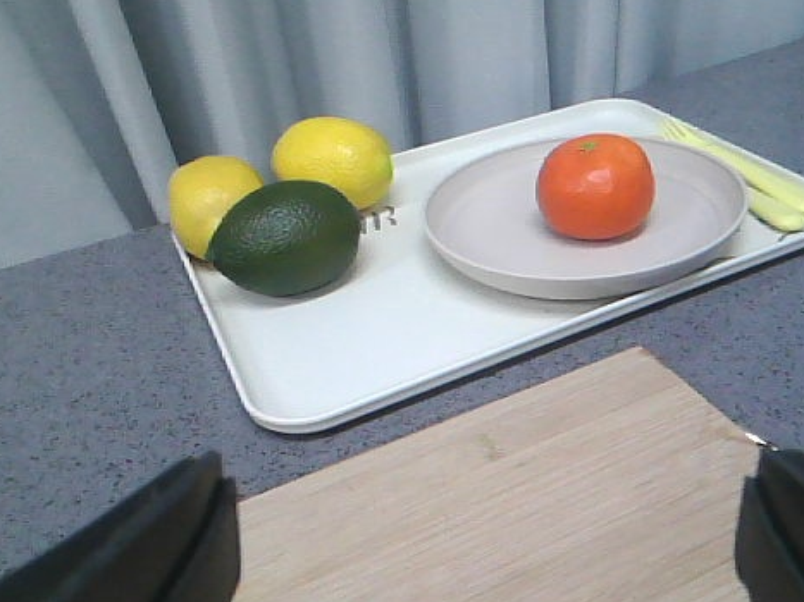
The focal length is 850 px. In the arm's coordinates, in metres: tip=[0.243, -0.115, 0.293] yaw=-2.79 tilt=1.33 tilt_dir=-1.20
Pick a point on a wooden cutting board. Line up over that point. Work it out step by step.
Wooden cutting board: at (505, 585)
Going straight down, the gripper lands: below the image
Offset right in the image ≈ 0.001 m
Offset up in the image ≈ 0.121 m
Image right, in the arm's axes = (cos(yaw), sin(yaw)) = (cos(-2.79), sin(-2.79)) = (-0.939, -0.344)
Image up, in the arm's axes = (-sin(yaw), cos(yaw)) = (0.344, -0.939)
Move = offset right · image right + offset up · image up = 0.001 · (-0.939, -0.344) + 0.121 · (0.344, -0.939) = (0.041, -0.114) m
Target = tip + move = (0.243, -0.115) + (0.041, -0.114) = (0.284, -0.229) m
Distance to move = √(0.041² + (-0.114)²) = 0.121 m
Lined up already (within 0.02 m)? 0.121 ≥ 0.02, so no
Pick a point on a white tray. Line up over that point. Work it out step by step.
White tray: at (405, 324)
Going straight down, the gripper lands: below the image
Offset right in the image ≈ -0.050 m
Offset up in the image ≈ 0.312 m
Image right, in the arm's axes = (cos(yaw), sin(yaw)) = (cos(-2.79), sin(-2.79)) = (-0.939, -0.344)
Image up, in the arm's axes = (-sin(yaw), cos(yaw)) = (0.344, -0.939)
Move = offset right · image right + offset up · image up = -0.050 · (-0.939, -0.344) + 0.312 · (0.344, -0.939) = (0.154, -0.276) m
Target = tip + move = (0.243, -0.115) + (0.154, -0.276) = (0.397, -0.391) m
Distance to move = √(0.154² + (-0.276)²) = 0.316 m
Lined up already (within 0.02 m)? 0.316 ≥ 0.02, so no
